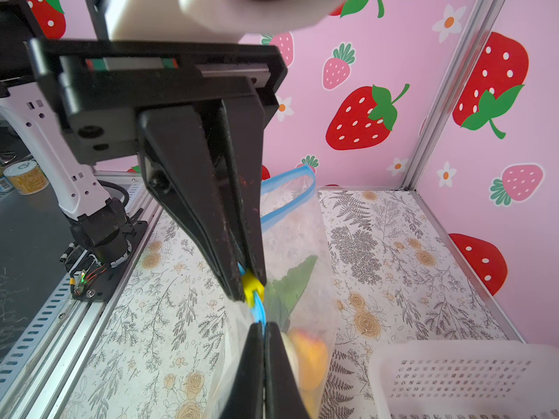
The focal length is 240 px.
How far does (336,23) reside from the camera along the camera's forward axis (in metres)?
0.515

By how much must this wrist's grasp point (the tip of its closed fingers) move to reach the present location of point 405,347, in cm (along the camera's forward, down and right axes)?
(21.4, 11.3, 16.4)

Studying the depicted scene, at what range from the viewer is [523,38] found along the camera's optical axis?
1.487 feet

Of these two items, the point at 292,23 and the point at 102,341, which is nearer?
the point at 292,23

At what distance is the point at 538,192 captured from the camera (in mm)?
431

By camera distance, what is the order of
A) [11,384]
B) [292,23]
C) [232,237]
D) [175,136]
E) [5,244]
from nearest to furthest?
1. [292,23]
2. [175,136]
3. [232,237]
4. [11,384]
5. [5,244]

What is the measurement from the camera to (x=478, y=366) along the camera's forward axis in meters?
0.320

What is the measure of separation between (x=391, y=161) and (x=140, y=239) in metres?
0.728

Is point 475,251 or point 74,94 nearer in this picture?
point 74,94

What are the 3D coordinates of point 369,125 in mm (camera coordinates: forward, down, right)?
(664, -219, 248)

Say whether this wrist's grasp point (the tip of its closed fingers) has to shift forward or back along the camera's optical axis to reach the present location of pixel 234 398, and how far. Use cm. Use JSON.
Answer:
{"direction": "back", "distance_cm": 3.4}

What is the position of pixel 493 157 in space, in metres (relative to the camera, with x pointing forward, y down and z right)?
(0.509, -0.101, 0.438)

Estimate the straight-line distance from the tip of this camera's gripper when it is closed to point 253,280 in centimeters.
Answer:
2.3

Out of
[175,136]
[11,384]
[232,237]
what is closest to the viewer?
[175,136]

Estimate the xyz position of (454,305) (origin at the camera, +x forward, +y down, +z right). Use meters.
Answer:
(0.472, 0.170, 0.329)

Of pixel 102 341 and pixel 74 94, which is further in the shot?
pixel 102 341

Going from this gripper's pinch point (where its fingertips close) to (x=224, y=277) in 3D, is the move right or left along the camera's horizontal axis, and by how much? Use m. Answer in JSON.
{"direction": "left", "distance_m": 0.018}

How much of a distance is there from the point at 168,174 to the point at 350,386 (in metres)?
0.410

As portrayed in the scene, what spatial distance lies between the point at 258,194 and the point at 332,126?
61.1 cm

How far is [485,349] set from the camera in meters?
0.315

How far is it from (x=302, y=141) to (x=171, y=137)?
628 millimetres

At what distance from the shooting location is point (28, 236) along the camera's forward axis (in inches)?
20.95

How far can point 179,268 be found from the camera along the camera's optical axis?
0.497m

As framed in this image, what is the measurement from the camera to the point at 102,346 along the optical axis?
38.2cm

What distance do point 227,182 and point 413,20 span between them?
25.07 inches

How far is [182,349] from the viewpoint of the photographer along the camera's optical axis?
387 millimetres

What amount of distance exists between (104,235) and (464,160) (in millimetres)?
791
